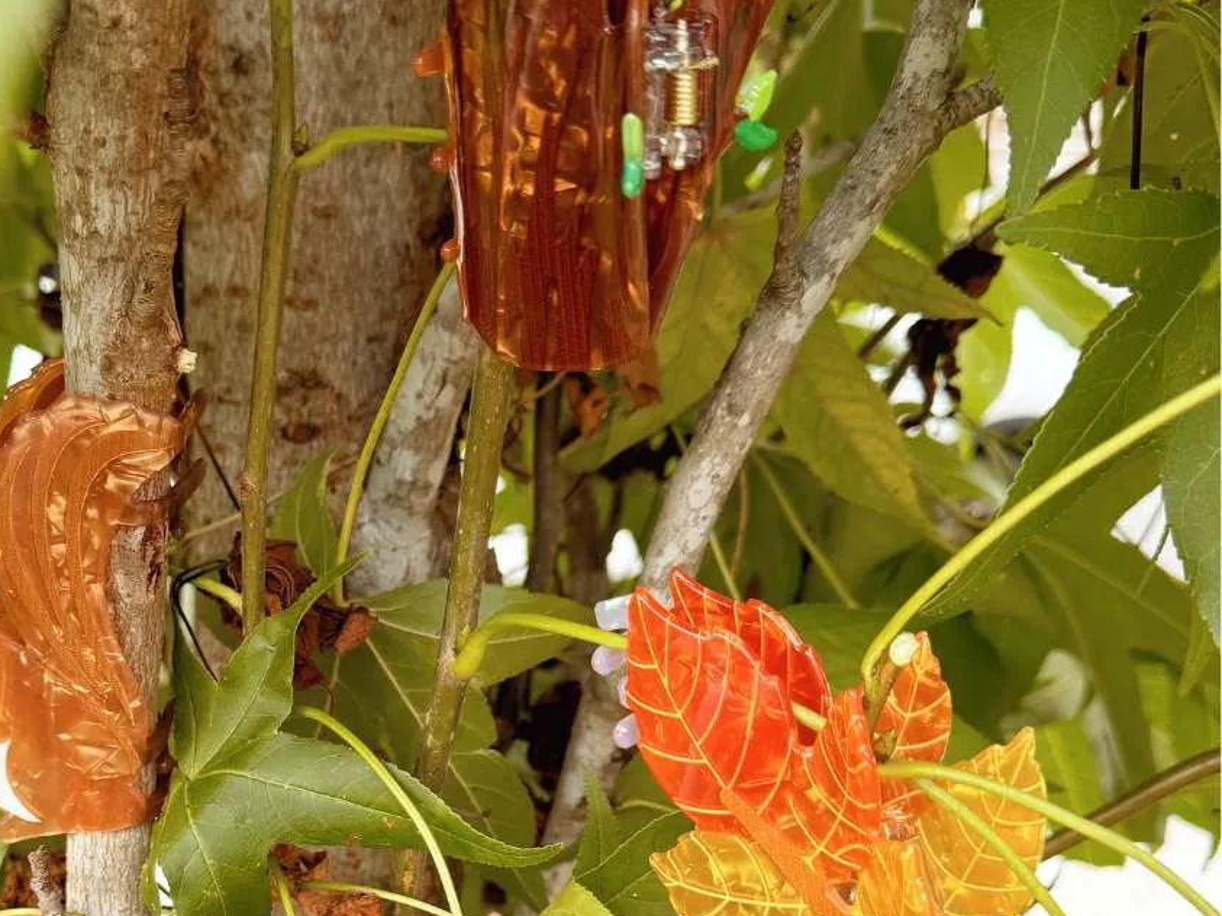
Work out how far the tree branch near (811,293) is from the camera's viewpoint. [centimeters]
44.0cm from the camera.
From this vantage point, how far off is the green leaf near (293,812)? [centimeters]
Maybe 41.3cm.
